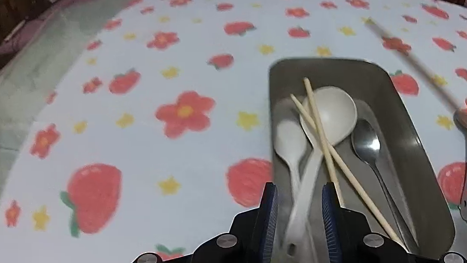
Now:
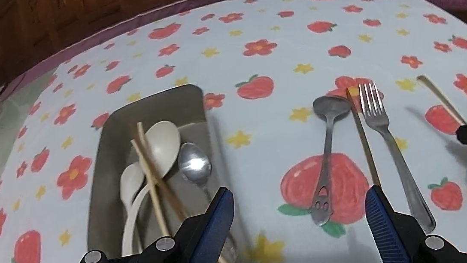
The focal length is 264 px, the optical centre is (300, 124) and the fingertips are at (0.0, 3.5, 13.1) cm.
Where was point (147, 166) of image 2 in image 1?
[317, 130]
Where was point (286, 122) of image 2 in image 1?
[435, 124]
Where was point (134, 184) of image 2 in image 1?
[298, 145]
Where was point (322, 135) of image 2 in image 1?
[462, 146]
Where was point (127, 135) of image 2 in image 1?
[283, 88]
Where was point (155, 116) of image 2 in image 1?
[322, 79]
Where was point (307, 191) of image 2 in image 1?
[456, 190]
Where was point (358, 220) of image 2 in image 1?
out of view
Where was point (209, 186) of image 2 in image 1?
[380, 166]
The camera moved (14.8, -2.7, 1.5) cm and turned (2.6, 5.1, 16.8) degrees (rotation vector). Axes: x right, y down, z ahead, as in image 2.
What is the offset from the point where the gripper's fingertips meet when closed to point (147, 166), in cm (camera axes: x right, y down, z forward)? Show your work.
Same point in image 1: (317, 130)
Lens distortion: too large to triangulate
Depth ~ 22.7 cm
Right of the camera ~ -15.1 cm
Down from the camera ~ 4.1 cm
Offset = (right, down, depth) - fingertips = (-15.1, 4.1, 22.7) - (0.0, 3.5, 13.1) = (-15.1, 0.6, 9.6) cm
Is that point where the fingertips would close? no
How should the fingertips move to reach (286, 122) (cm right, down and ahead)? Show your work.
Same point in image 1: (435, 124)
Lens distortion: too large to triangulate
Depth ~ 29.2 cm
Right of the camera = (x - centre x) * depth / focal length = (286 - 300) * 29.2 / 264 = -1.5 cm
Down from the camera = (y - centre y) * depth / focal length = (122 - 124) * 29.2 / 264 = -0.2 cm
Offset = (right, down, depth) - fingertips = (-1.5, -0.2, 29.2) - (0.0, 3.5, 13.1) = (-1.5, -3.7, 16.1) cm
Is that point where the fingertips would close? no
